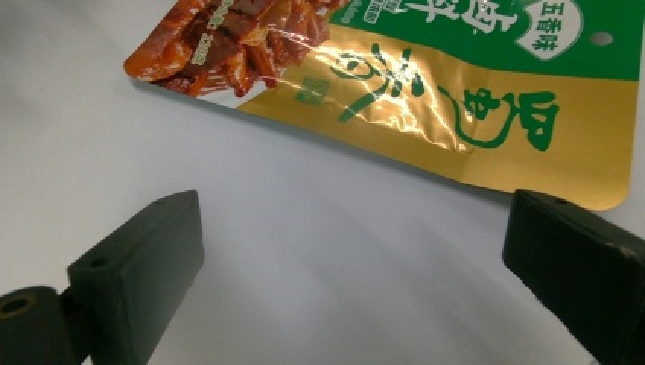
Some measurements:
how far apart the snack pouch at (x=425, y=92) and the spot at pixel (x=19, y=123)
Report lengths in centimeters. 21.7 centimeters
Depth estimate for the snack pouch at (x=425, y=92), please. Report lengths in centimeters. 14.6 centimeters
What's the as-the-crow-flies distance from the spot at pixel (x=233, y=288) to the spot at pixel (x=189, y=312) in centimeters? 2.0 centimeters
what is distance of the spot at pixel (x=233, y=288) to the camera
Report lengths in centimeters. 13.3 centimeters
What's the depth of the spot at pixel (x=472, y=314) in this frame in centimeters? 11.9 centimeters
